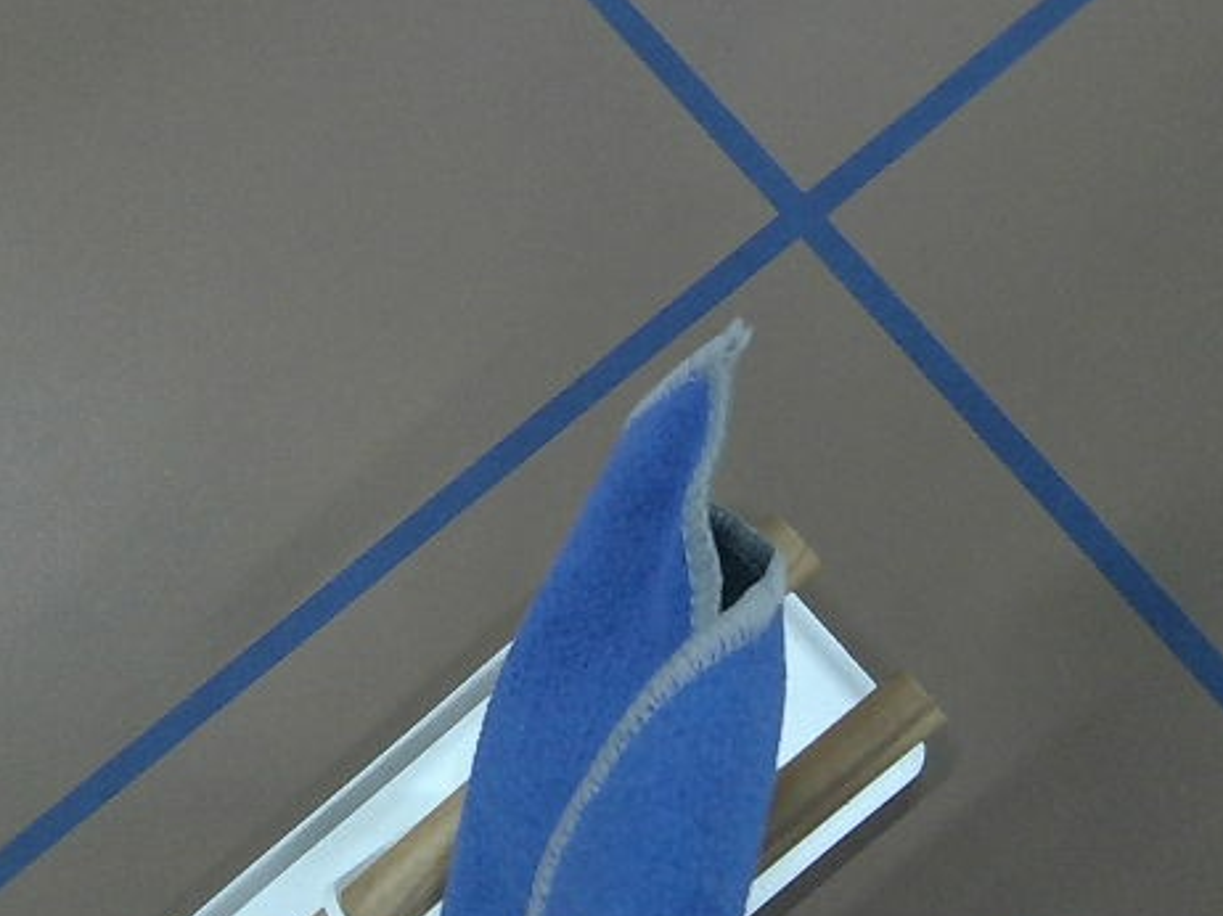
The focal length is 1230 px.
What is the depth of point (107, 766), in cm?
39.9
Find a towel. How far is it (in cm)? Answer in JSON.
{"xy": [626, 761], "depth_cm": 17.4}
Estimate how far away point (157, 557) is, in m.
0.405
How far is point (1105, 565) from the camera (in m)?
0.363
